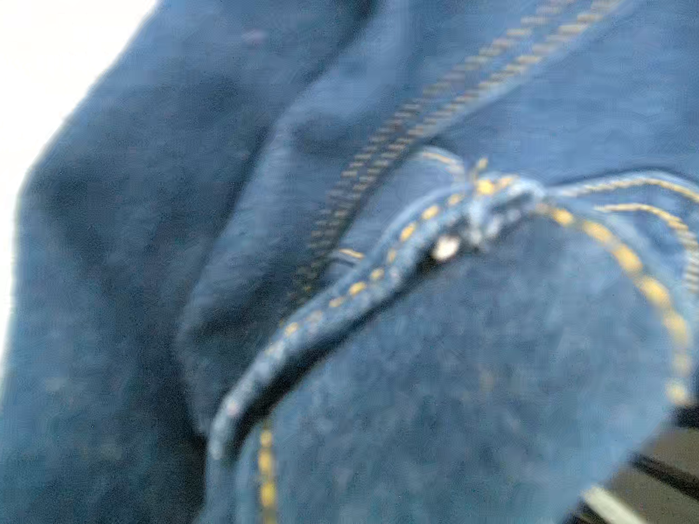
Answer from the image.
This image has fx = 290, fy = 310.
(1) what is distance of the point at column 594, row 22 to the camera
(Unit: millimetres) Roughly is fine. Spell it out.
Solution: Sixty millimetres
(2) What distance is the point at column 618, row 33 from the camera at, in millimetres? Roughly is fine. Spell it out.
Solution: Sixty-one millimetres
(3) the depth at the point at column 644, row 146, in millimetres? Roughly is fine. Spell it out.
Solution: Seventy millimetres
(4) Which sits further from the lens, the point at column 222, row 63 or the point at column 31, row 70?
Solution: The point at column 31, row 70
